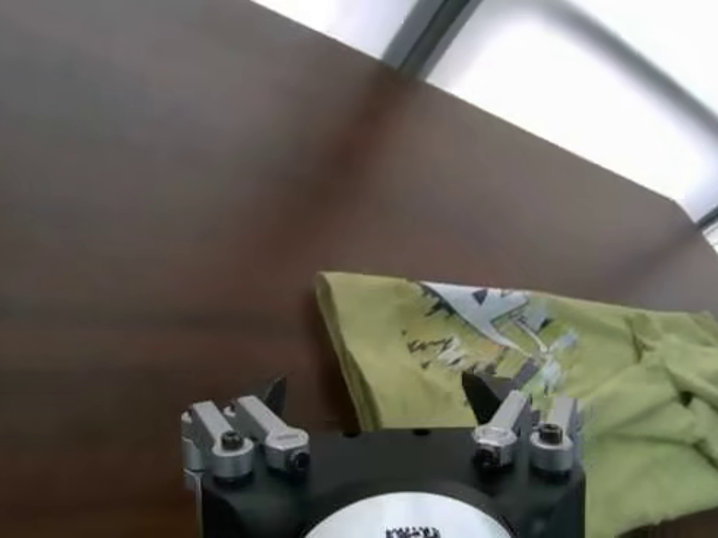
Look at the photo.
Where along the depth axis is the point at (252, 317), counting from the camera?
Answer:
26.8 cm
Looking at this photo, what's the depth of the point at (478, 497)?
Answer:
13.8 cm
Depth reading at the point at (277, 28)?
Answer:
49.1 cm
Give me the depth of the point at (263, 301).
Answer:
27.9 cm
The point at (473, 306) closer than the point at (525, 220)? Answer yes or no.
Answer:
yes
Looking at this photo, what's the depth of the point at (117, 415)?
Answer:
20.1 cm
What distance is there between the point at (277, 28) and the point at (252, 317)?
Answer:
35.3 cm
Give an estimate of the distance between the point at (117, 415) and the point at (478, 497).
Answer:
15.1 cm
